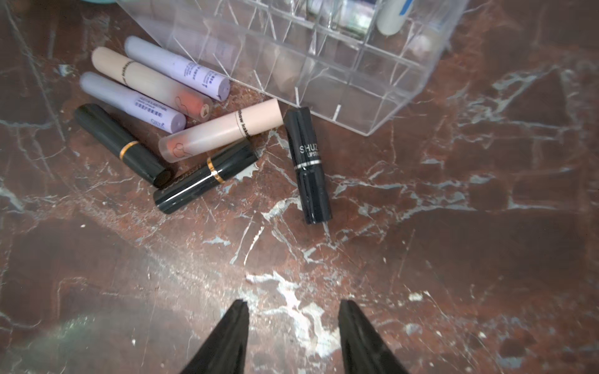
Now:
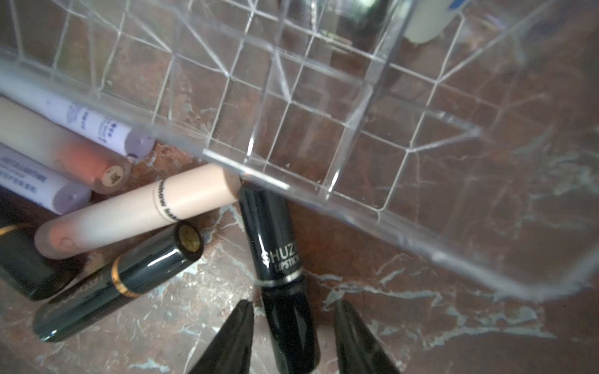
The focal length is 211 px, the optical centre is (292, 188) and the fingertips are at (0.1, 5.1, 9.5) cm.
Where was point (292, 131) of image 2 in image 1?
[313, 90]
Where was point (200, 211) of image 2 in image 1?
[261, 129]
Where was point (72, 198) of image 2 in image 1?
[177, 125]
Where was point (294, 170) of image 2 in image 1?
[315, 110]
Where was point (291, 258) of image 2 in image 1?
[316, 151]
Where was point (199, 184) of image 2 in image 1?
[264, 110]
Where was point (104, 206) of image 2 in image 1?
[203, 125]
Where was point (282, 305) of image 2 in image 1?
[310, 177]
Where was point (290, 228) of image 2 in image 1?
[315, 136]
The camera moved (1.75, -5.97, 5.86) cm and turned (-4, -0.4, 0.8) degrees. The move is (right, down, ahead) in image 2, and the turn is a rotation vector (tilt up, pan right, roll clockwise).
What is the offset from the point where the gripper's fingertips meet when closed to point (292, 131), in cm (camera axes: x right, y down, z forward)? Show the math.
In image 1: (313, 90)
Lens distortion: small, but non-square pixels can throw off triangulation
Depth ≈ 9.7 cm
Right of the camera ≈ 0.0 cm
Down from the camera ≈ -2.4 cm
Offset = (right, down, depth) − fingertips = (0.0, -2.4, 9.7) − (0.1, 5.1, 9.5) = (-0.1, -7.5, 0.2) cm
Between the fingers? no
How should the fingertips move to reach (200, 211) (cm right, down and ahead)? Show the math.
In image 1: (261, 129)
Lens distortion: small, but non-square pixels can throw off triangulation
Depth ≈ 9.1 cm
Right of the camera = (x − centre x) × depth ÷ focal length = (200 − 292) × 9.1 ÷ 211 = -4.0 cm
Down from the camera = (y − centre y) × depth ÷ focal length = (211 − 188) × 9.1 ÷ 211 = 1.0 cm
Offset = (right, down, depth) − fingertips = (-4.0, 1.0, 9.1) − (0.1, 5.1, 9.5) = (-4.1, -4.1, -0.4) cm
Between the fingers? no
